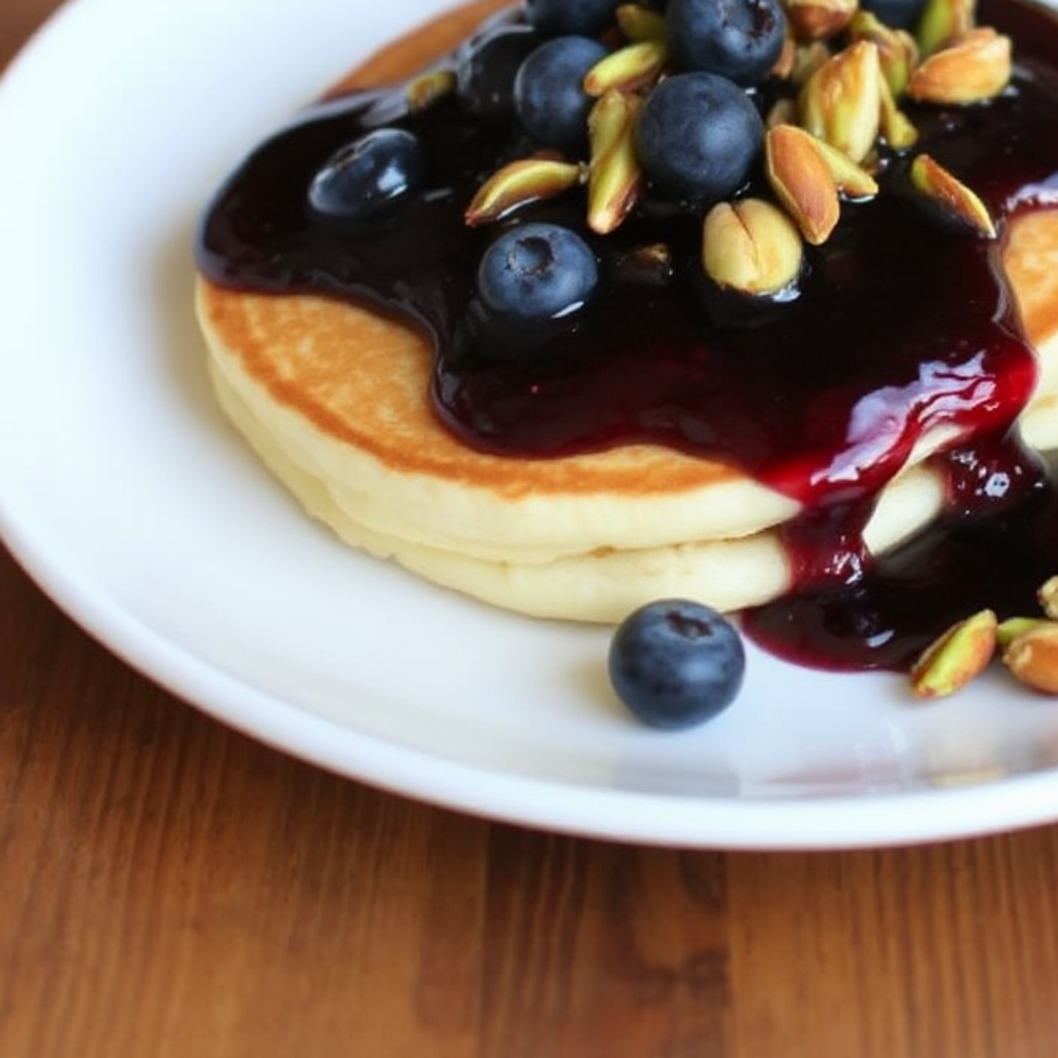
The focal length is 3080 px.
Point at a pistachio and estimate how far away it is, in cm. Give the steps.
Pixel: (611, 162)
Endpoints: (608, 233), (616, 89)
Apparent size = sqrt((616 - 608)**2 + (233 - 89)**2) = 144 px
Real size ~ 1.7 cm
Depth = focal length * real size / apparent size = 3080 * 1.7 / 144 = 36.4 cm
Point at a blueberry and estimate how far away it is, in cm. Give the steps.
Pixel: (676, 663)
Endpoints: (609, 659), (743, 668)
Apparent size = sqrt((743 - 609)**2 + (668 - 659)**2) = 134 px
Real size ~ 1.4 cm
Depth = focal length * real size / apparent size = 3080 * 1.4 / 134 = 32.2 cm
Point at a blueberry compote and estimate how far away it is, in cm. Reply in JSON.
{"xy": [768, 360], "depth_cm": 35.2}
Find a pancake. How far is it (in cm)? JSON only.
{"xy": [619, 492], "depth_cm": 34.7}
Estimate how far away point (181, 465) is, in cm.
37.4
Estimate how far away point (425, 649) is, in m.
0.35
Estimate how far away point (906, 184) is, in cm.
37.4
